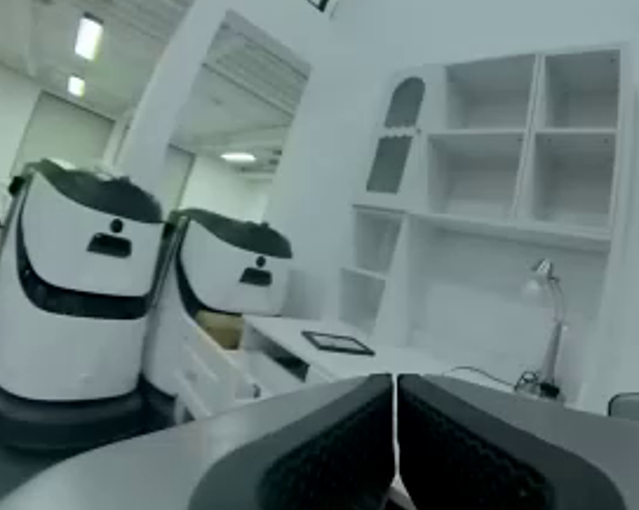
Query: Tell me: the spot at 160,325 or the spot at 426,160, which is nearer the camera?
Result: the spot at 426,160
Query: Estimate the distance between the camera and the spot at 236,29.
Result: 2.22 m
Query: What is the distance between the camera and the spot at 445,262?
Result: 1.35 m
